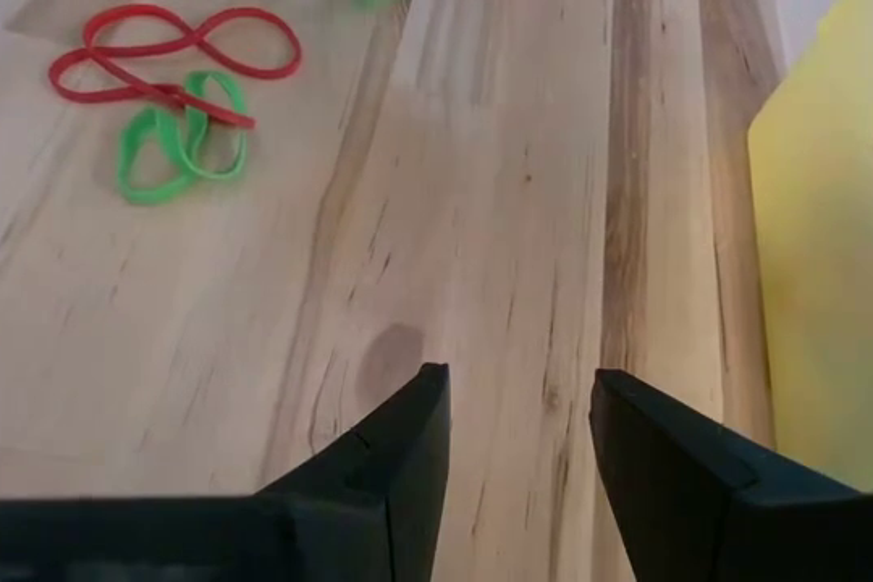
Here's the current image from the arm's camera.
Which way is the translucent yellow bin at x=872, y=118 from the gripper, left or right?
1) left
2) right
2

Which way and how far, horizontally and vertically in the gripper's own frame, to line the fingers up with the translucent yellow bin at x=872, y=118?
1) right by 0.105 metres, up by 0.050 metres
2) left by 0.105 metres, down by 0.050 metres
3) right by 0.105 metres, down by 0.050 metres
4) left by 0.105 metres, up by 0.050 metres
1

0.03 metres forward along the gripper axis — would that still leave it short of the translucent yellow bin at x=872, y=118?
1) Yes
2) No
1

